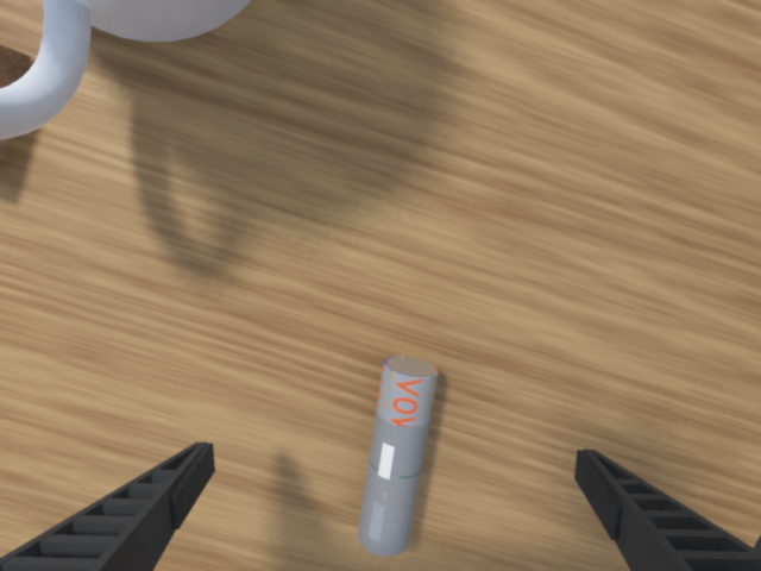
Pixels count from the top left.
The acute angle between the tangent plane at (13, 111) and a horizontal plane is 84°.
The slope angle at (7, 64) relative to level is 90°.
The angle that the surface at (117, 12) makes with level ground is 90°.
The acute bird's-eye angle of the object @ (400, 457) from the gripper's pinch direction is 82°.
